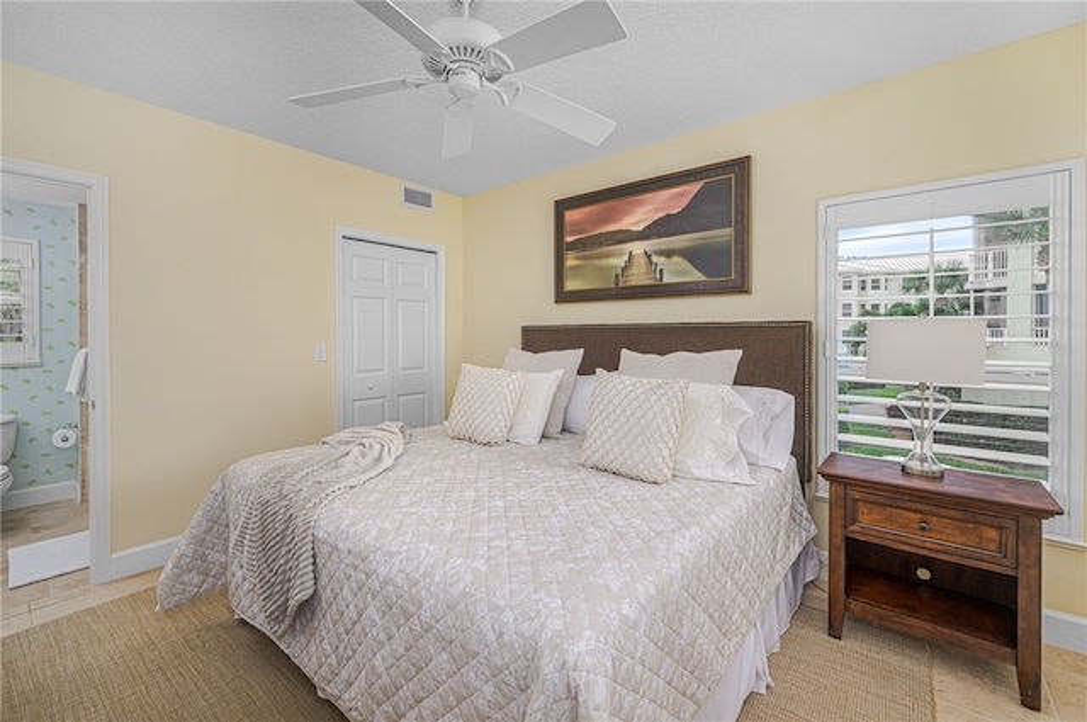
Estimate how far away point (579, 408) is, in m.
2.953
